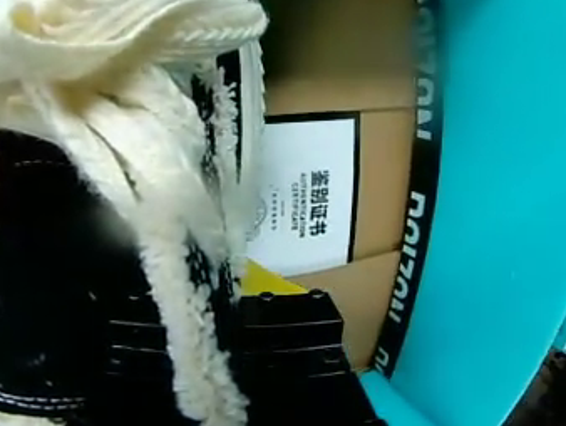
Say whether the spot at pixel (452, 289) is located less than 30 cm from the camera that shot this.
yes
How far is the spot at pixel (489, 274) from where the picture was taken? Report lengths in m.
around 0.202 m
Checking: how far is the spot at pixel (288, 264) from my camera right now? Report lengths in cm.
around 25.9 cm
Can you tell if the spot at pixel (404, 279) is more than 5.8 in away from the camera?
yes
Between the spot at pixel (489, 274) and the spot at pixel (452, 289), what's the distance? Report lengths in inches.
around 1.4 in
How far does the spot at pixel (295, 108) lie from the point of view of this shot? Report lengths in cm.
around 22.0 cm
